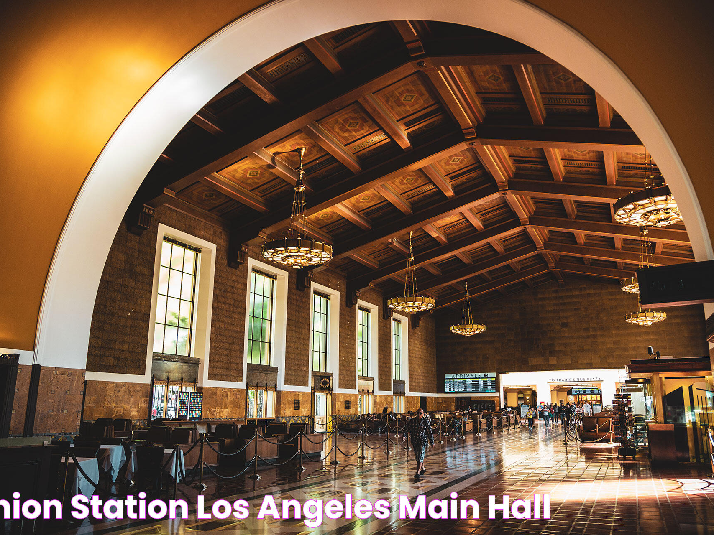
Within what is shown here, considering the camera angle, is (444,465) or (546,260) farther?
(546,260)

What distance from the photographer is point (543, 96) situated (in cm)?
962

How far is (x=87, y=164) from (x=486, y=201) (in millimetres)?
12005

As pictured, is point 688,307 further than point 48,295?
Yes

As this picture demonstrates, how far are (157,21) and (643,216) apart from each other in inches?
349

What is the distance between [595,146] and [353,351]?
12.3m

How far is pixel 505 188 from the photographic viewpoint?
1432cm

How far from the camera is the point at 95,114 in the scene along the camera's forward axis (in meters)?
5.54

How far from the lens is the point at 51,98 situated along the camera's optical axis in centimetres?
515

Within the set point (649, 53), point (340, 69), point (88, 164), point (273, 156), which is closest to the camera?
point (649, 53)

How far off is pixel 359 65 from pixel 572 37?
18.0 ft

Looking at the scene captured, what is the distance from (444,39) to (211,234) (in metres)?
7.91

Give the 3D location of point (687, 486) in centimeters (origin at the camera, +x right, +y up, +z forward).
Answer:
(481, -319, 743)

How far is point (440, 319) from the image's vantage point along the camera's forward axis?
2812 centimetres

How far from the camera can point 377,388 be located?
840 inches

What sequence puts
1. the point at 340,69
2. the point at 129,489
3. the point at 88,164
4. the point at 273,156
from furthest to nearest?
1. the point at 273,156
2. the point at 340,69
3. the point at 129,489
4. the point at 88,164

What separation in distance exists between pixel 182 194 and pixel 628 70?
10.4m

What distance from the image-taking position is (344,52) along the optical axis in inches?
344

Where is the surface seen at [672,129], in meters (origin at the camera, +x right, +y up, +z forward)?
(2.45, 1.07, 3.95)

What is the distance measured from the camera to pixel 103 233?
6.47 meters

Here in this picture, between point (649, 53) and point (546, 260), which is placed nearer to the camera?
point (649, 53)

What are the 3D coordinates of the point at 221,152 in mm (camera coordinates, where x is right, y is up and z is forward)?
(-2705, 2299, 10269)

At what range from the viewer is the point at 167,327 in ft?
40.1
